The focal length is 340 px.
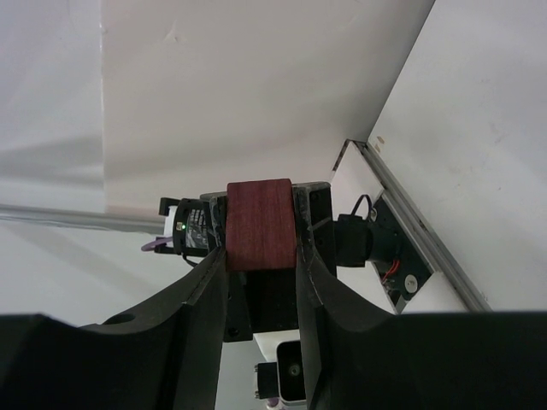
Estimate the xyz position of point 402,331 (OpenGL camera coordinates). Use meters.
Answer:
(0.014, -0.013, -0.035)

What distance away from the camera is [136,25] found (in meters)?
0.571

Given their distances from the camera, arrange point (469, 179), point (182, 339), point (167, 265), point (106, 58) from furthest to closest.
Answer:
point (167, 265) → point (106, 58) → point (469, 179) → point (182, 339)

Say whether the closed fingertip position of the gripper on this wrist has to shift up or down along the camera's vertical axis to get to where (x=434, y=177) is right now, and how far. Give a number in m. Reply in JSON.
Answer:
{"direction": "up", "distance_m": 0.068}

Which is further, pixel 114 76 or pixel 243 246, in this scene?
pixel 114 76

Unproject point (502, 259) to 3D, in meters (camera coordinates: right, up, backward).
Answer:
(0.281, -0.064, -0.412)

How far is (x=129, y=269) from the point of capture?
1056 mm

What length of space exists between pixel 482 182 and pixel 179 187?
0.616 metres

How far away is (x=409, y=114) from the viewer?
0.613 m

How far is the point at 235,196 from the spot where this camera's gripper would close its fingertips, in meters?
0.027

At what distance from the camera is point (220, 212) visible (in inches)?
5.90

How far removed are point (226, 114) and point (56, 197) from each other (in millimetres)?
484

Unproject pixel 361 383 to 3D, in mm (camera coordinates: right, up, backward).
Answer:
(13, -27, -52)

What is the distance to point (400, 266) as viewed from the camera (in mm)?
590

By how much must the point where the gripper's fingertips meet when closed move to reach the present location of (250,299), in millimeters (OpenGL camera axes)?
(-10, -40, -67)

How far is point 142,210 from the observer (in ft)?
2.700

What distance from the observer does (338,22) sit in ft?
2.117

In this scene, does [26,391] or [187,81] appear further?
[187,81]

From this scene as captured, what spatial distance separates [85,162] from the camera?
0.786 m

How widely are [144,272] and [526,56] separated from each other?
3.478 ft

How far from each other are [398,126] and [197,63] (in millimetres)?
399

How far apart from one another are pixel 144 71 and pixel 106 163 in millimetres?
225

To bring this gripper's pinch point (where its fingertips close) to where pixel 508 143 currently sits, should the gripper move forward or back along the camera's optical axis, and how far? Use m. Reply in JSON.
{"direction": "forward", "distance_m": 0.271}

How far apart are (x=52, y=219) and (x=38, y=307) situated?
0.514m

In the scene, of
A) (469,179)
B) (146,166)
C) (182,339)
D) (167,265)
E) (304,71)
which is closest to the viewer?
(182,339)

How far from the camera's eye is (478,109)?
46.9 centimetres

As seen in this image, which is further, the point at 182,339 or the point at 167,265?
the point at 167,265
